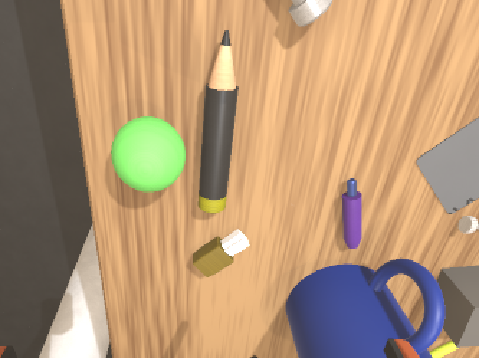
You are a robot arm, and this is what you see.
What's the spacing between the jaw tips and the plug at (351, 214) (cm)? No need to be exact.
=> 17 cm
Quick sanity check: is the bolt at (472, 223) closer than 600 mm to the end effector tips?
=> Yes
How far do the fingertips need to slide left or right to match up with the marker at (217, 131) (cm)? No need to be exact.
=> Right: 1 cm
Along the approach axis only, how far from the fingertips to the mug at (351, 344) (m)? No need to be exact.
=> 0.08 m
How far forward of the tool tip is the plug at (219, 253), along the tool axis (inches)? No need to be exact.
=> 5 in
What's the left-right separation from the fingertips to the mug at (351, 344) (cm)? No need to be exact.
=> Right: 9 cm
